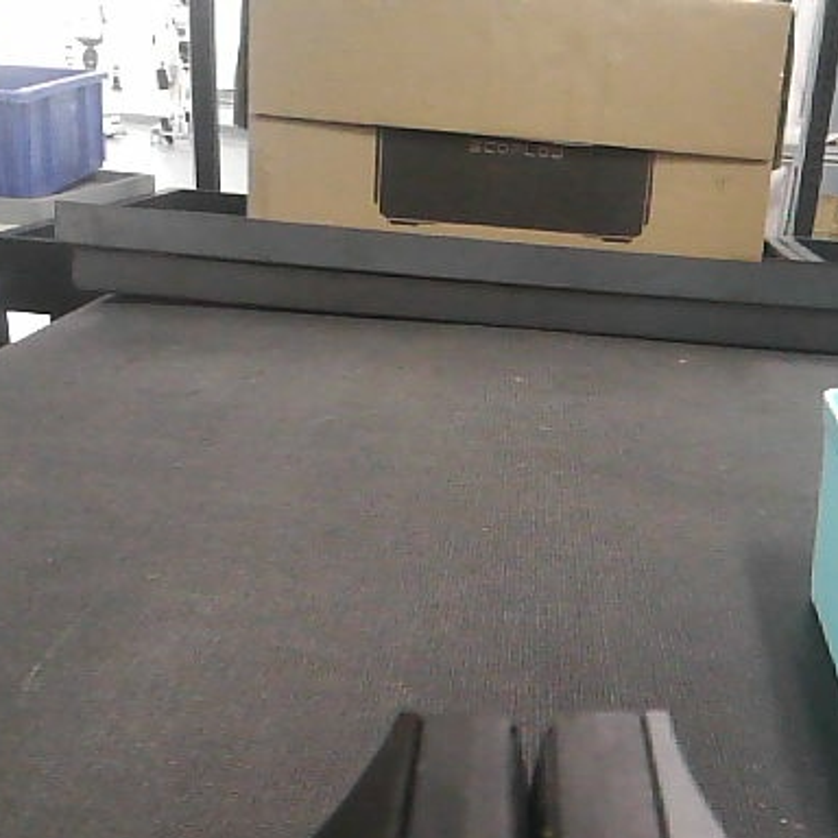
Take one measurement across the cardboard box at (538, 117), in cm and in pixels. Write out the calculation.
Physical size ≈ 46.8 cm
Edges: (250, 98), (779, 133)
Size in the image = sqrt((779 - 250)^2 + (133 - 98)^2) = 530 px
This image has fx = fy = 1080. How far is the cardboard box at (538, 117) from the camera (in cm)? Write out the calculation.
Distance from the camera = focal length * physical size / size in the image = 1080 * 46.8 / 530 = 95.4 cm
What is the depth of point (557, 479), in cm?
64.4
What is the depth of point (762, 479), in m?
0.67
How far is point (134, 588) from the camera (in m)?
0.48
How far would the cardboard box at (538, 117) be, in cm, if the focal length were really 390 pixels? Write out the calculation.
Distance from the camera = focal length * physical size / size in the image = 390 * 46.8 / 530 = 34.4 cm
